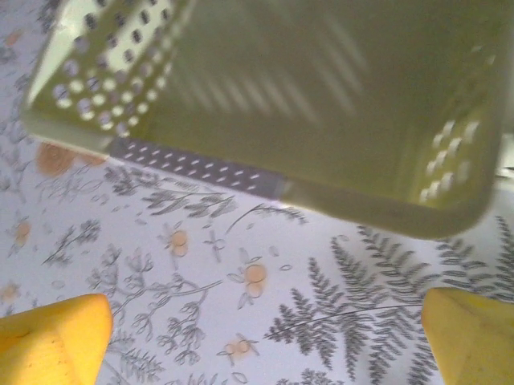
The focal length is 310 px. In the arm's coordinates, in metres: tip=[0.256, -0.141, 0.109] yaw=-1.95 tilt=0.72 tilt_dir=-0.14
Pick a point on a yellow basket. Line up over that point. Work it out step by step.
Yellow basket: pixel (361, 111)
Where the gripper would land: (298, 288)
Gap right in the picture ≈ 0.045 m
Gap up in the picture ≈ 0.105 m
Picture right, in the arm's axes = (cos(yaw), sin(yaw)) = (cos(-1.95), sin(-1.95)) = (-0.370, -0.929)
Picture up, in the arm's axes = (-sin(yaw), cos(yaw)) = (0.929, -0.370)
Move = gap right × picture right + gap up × picture up = 0.045 × (-0.370, -0.929) + 0.105 × (0.929, -0.370) = (0.081, -0.081) m
New position = tip + move = (0.256, -0.141) + (0.081, -0.081) = (0.337, -0.222) m
Length of the move = √(0.081² + (-0.081)²) = 0.115 m
Lined up before moving (within 0.02 m)? 0.115 ≥ 0.02, so no
